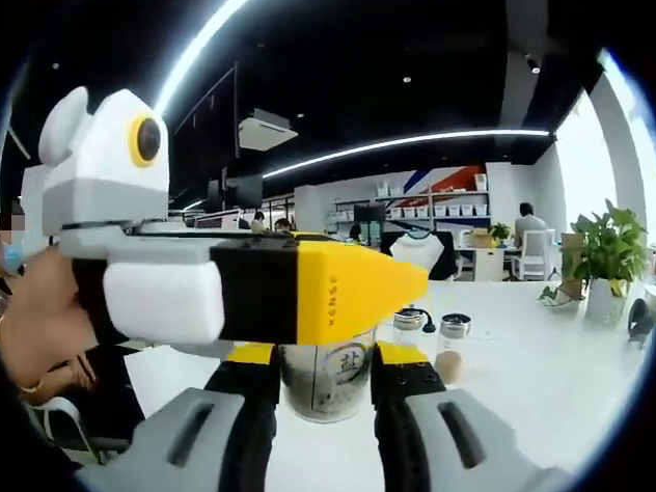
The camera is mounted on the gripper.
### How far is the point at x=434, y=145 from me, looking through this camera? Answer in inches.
~158.4 in.

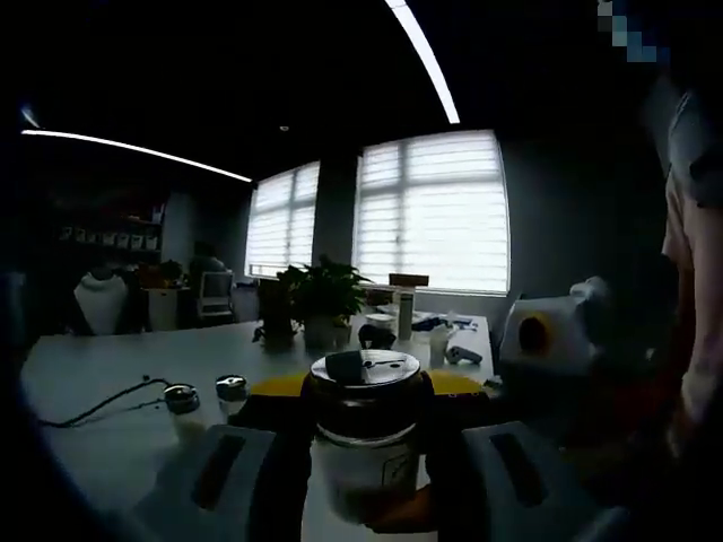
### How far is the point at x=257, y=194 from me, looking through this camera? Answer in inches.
~153.5 in.

